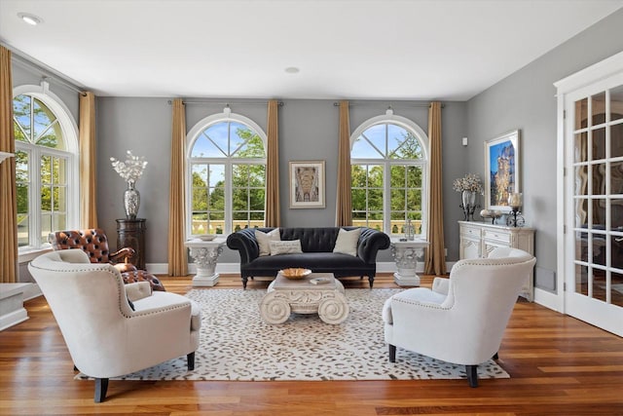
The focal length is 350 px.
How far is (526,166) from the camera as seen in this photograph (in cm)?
504

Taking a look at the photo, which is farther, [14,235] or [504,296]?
[14,235]

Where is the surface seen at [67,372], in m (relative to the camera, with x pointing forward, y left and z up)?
(2.74, 1.89, -1.28)

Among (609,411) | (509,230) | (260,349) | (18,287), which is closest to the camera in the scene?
(609,411)

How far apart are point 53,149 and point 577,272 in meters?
7.48

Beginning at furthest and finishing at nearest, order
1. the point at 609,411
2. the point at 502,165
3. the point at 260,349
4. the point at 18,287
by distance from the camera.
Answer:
the point at 502,165 > the point at 18,287 > the point at 260,349 > the point at 609,411

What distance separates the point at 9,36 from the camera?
4156 mm

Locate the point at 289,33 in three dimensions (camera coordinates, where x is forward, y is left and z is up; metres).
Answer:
(4.05, 0.25, 2.00)

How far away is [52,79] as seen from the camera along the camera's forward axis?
5.35 meters

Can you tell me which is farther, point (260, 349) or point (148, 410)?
point (260, 349)

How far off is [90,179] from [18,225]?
1450mm

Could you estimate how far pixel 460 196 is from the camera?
675cm

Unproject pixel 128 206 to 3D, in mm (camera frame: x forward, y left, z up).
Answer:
(6043, 3118, 33)

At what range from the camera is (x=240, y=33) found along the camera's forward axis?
4.06 metres

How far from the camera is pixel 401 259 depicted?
5.76 m

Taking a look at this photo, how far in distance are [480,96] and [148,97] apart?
6.03 m

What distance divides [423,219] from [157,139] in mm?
5262

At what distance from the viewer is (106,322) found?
226 cm

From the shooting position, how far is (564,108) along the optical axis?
166 inches

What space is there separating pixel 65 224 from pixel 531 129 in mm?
7429

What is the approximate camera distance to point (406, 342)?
275cm

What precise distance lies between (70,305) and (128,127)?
5.15m

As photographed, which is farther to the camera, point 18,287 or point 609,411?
point 18,287
